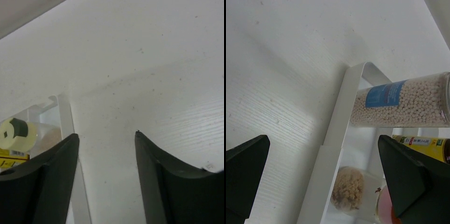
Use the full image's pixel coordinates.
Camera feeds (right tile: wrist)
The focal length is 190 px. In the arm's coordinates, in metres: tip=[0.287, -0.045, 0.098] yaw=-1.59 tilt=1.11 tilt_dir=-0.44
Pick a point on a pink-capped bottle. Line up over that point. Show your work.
Pink-capped bottle: pixel (356, 188)
Spot straight below the gripper: (276, 138)
Gap right in the image ≈ 0.082 m
Gap up in the image ≈ -0.061 m
Image right, in the arm's axes = (cos(yaw), sin(yaw)) = (cos(-1.59), sin(-1.59)) = (-0.019, -1.000)
Image up, in the arm's axes = (-sin(yaw), cos(yaw)) = (1.000, -0.019)
Move = gap right · image right + gap up · image up = 0.082 · (-0.019, -1.000) + (-0.061) · (1.000, -0.019) = (-0.063, -0.081) m
Target = tip + move = (0.287, -0.045) + (-0.063, -0.081) = (0.224, -0.126) m
Distance to move = √((-0.063)² + (-0.081)²) = 0.103 m
Lined up to begin with (within 0.02 m)? 0.103 ≥ 0.02, so no
